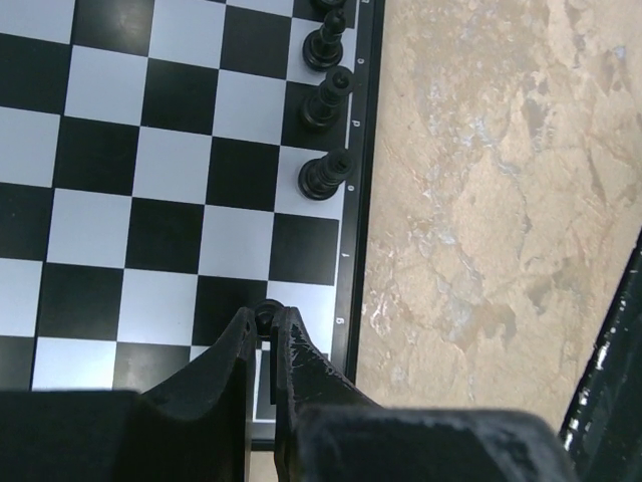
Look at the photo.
depth from camera for pixel (156, 294)
Give it in inches.
=> Approximately 7.3 inches
depth from camera for pixel (250, 122)
Give it in inches.
=> Approximately 7.8 inches
depth from camera for pixel (573, 123)
Give it in inches.
=> Approximately 10.4 inches
depth from camera for pixel (126, 115)
Give it in inches.
=> Approximately 7.3 inches
depth from camera for pixel (14, 323)
Give it in inches.
=> Approximately 6.7 inches
depth from camera for pixel (35, 79)
Give it in inches.
=> Approximately 6.9 inches
Give the depth of pixel (412, 391) relative to the camera. Give it in inches.
=> Approximately 9.0 inches
